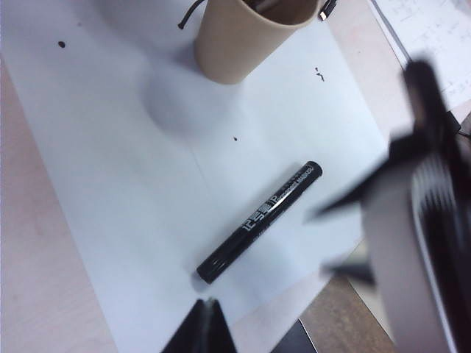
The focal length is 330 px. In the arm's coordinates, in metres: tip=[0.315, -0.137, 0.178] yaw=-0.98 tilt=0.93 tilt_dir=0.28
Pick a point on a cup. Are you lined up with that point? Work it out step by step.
Cup: at (238, 36)
Spot straight below the gripper: (140, 305)
Error right in the image ≈ 0.033 m
Error up in the image ≈ 0.173 m
Image right, in the arm's axes = (cos(yaw), sin(yaw)) = (cos(-0.98), sin(-0.98)) = (0.557, -0.830)
Image up, in the arm's axes = (-sin(yaw), cos(yaw)) = (0.830, 0.557)
Move = error right × image right + error up × image up = 0.033 × (0.557, -0.830) + 0.173 × (0.830, 0.557) = (0.162, 0.069) m
Target = tip + move = (0.315, -0.137) + (0.162, 0.069) = (0.477, -0.068) m
Distance to move = √(0.162² + 0.069²) = 0.176 m
Lined up (within 0.02 m)? 0.176 ≥ 0.02, so no
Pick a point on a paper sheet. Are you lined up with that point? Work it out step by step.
Paper sheet: at (154, 179)
Spot straight below the gripper: (140, 305)
Error right in the image ≈ -0.002 m
Error up in the image ≈ 0.087 m
Image right, in the arm's axes = (cos(yaw), sin(yaw)) = (cos(-0.98), sin(-0.98)) = (0.557, -0.830)
Image up, in the arm's axes = (-sin(yaw), cos(yaw)) = (0.830, 0.557)
Move = error right × image right + error up × image up = -0.002 × (0.557, -0.830) + 0.087 × (0.830, 0.557) = (0.071, 0.050) m
Target = tip + move = (0.315, -0.137) + (0.071, 0.050) = (0.386, -0.087) m
Distance to move = √(0.071² + 0.050²) = 0.087 m
Lined up (within 0.02 m)? 0.087 ≥ 0.02, so no
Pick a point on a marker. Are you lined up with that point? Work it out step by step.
Marker: at (255, 224)
Spot straight below the gripper: (140, 305)
Error right in the image ≈ 0.077 m
Error up in the image ≈ 0.059 m
Image right, in the arm's axes = (cos(yaw), sin(yaw)) = (cos(-0.98), sin(-0.98)) = (0.557, -0.830)
Image up, in the arm's axes = (-sin(yaw), cos(yaw)) = (0.830, 0.557)
Move = error right × image right + error up × image up = 0.077 × (0.557, -0.830) + 0.059 × (0.830, 0.557) = (0.092, -0.031) m
Target = tip + move = (0.315, -0.137) + (0.092, -0.031) = (0.407, -0.168) m
Distance to move = √(0.092² + (-0.031)²) = 0.097 m
Lined up (within 0.02 m)? 0.097 ≥ 0.02, so no
